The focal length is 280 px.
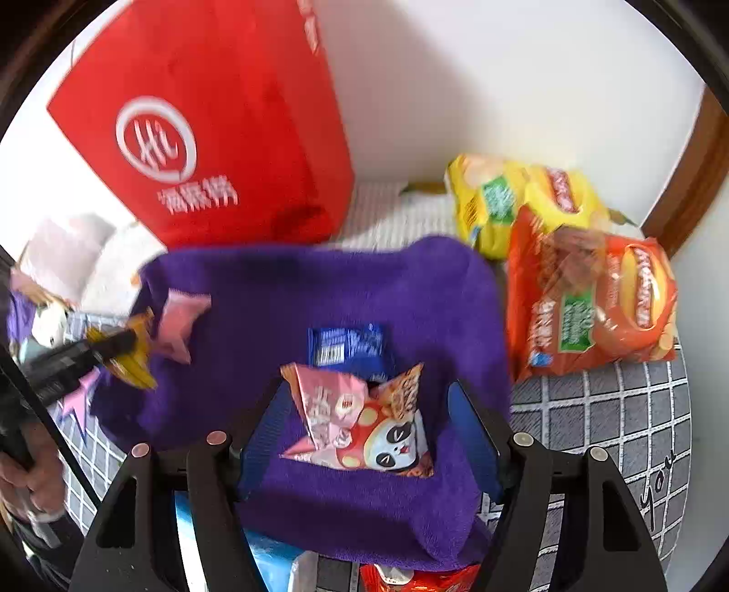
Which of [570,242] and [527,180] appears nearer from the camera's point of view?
[570,242]

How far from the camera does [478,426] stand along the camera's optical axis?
8.0 cm

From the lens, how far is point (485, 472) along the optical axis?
7.0 centimetres

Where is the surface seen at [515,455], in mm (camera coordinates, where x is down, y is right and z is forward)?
(42, 42, 66)

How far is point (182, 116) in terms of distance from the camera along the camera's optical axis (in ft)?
0.382

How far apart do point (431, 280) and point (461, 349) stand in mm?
54

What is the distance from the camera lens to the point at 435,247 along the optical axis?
0.657 ft

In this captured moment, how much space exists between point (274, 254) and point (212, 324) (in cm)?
8.9

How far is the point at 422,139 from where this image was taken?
9.92 inches

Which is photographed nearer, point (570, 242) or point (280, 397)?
point (280, 397)

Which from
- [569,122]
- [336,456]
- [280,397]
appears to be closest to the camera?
[280,397]

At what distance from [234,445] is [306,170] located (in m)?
0.172

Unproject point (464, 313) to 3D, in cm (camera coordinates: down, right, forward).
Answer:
(0.2, 6.1, 17.5)

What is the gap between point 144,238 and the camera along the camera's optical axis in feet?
1.070

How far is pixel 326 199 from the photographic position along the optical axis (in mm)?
213

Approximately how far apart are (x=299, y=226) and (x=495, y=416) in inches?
8.15

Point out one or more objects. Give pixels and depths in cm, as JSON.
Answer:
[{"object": "blue sachet", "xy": [348, 346], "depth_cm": 19.0}, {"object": "panda snack packet", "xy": [364, 428], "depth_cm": 13.4}]

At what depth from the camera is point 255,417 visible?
82 mm
